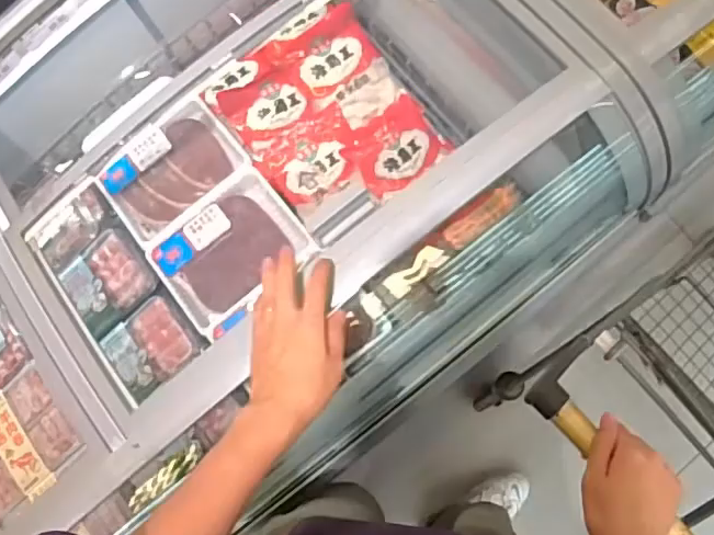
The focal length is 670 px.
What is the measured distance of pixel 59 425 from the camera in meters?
0.994

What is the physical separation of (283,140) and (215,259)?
24.4 cm

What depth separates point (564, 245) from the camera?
35.14 inches

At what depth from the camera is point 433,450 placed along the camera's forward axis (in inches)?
57.09

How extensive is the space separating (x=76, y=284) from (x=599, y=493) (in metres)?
0.855

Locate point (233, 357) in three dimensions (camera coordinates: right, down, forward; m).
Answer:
(-0.137, 0.098, 0.736)

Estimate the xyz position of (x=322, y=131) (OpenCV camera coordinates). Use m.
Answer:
(-0.058, -0.228, 1.109)

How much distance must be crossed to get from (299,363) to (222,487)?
137 millimetres

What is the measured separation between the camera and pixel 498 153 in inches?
29.34

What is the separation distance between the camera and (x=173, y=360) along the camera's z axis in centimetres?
98.8

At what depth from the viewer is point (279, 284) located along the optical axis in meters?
0.638

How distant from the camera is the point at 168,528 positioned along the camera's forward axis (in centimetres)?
45.1

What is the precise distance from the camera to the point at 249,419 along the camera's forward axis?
0.542 meters

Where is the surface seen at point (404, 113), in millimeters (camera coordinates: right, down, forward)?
(79, -264, 1123)

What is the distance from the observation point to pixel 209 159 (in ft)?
3.495
